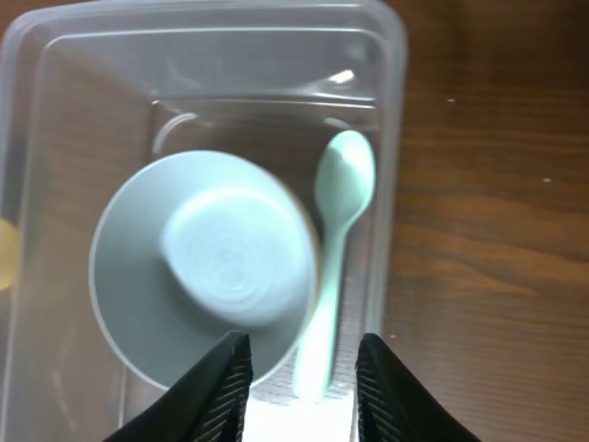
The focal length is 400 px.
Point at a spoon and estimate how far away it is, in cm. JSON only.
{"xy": [345, 170], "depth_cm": 22.7}
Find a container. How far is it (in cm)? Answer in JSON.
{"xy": [140, 80], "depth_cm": 23.7}
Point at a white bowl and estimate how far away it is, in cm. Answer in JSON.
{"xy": [203, 249], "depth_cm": 23.8}
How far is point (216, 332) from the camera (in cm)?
23.4
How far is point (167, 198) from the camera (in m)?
0.220
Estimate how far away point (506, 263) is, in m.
0.219
